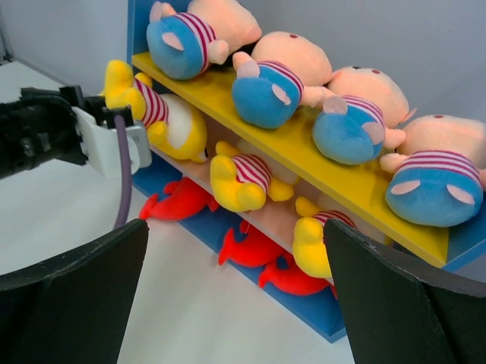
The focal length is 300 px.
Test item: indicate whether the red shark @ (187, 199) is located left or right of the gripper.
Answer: Left.
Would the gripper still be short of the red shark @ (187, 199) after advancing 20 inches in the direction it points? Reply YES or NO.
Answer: NO.
